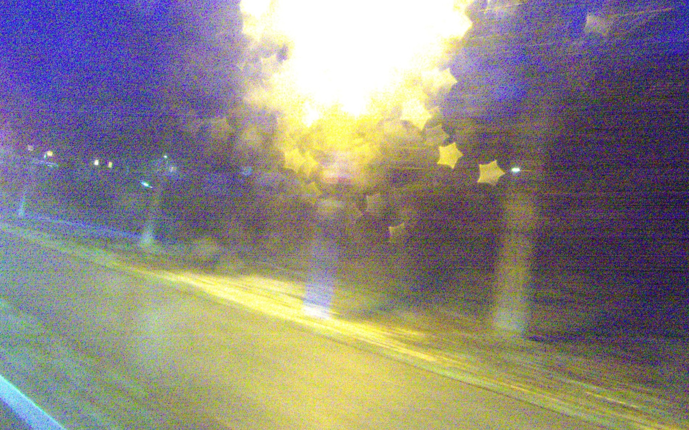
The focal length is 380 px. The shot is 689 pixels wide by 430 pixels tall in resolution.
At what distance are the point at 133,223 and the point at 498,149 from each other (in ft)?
113

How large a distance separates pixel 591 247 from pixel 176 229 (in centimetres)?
2958

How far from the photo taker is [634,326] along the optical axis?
7.39 metres

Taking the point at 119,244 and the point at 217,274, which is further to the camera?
the point at 119,244

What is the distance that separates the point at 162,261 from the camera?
10740 mm

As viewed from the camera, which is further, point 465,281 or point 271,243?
point 271,243

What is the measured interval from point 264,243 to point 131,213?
69.7 ft

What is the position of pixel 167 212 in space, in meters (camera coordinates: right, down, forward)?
(-15.01, -0.21, 31.90)

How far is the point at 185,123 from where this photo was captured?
14.2 metres

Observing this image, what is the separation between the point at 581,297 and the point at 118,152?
46.8ft

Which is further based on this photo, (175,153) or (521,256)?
(175,153)

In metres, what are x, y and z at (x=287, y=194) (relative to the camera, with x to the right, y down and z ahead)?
(-4.84, -1.66, 32.36)

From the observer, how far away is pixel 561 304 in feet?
26.9

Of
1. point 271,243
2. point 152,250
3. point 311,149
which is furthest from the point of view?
point 271,243

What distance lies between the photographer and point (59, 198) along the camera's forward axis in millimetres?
36165

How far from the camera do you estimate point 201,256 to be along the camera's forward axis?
14.4 metres

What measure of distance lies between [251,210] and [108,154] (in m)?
16.7

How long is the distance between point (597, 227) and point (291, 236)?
11.6m

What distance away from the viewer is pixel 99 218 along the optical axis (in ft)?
112

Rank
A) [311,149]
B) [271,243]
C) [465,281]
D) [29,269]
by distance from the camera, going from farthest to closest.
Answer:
[271,243], [465,281], [29,269], [311,149]

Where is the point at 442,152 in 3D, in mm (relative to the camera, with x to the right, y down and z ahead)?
(1807, -1112, 6977)

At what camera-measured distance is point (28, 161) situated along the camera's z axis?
1876 centimetres

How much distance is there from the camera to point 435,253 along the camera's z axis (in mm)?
11100
